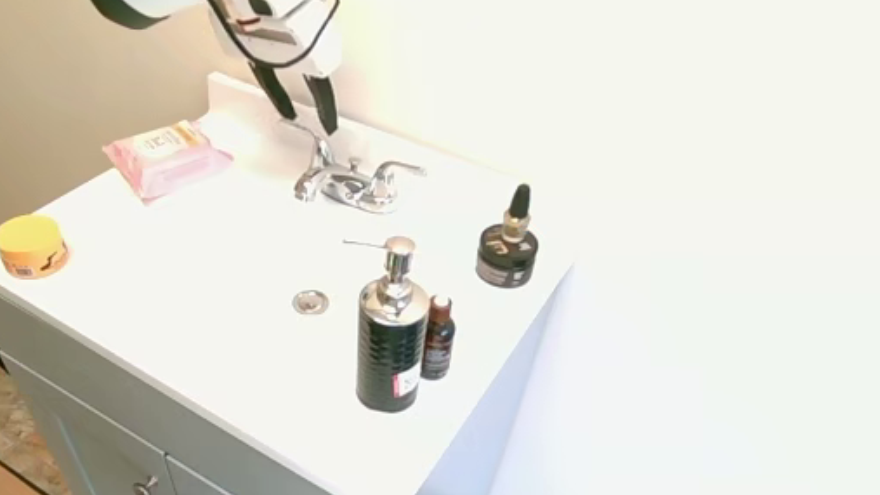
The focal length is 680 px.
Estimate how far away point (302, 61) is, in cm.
77.9
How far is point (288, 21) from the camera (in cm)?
72.8
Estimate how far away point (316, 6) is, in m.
0.736
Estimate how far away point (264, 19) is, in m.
0.750
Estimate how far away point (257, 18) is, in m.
0.769
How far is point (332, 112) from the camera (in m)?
0.859
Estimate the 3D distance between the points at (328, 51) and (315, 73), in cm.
4.6
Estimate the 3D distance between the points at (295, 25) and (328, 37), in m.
0.043
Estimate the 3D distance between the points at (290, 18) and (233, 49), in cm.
17.1
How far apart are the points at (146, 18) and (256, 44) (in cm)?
17.5
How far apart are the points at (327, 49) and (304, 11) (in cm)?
4.6
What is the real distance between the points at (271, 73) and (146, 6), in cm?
24.5
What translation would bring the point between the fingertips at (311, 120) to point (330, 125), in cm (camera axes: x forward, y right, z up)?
-3.8, 2.7, -1.8
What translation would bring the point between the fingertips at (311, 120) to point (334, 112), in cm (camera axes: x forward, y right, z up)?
-4.5, 3.2, -0.3
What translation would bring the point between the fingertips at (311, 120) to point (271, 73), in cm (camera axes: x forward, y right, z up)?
-2.4, -5.0, 5.3
